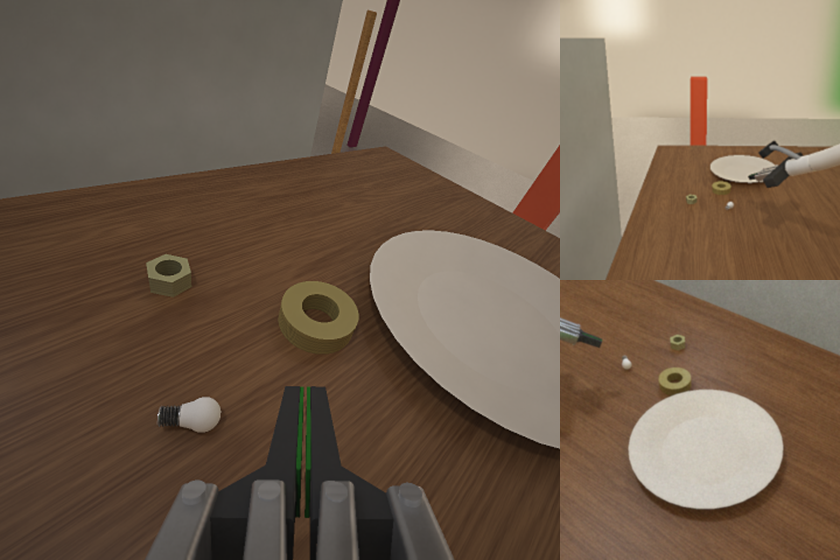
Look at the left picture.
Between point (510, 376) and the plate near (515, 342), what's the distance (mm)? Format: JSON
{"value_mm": 48}
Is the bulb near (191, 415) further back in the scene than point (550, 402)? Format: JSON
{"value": false}
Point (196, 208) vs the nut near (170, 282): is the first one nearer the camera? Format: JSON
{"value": false}
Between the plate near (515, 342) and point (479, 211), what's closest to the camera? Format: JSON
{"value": "plate near (515, 342)"}
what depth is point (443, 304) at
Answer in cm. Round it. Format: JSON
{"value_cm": 32}
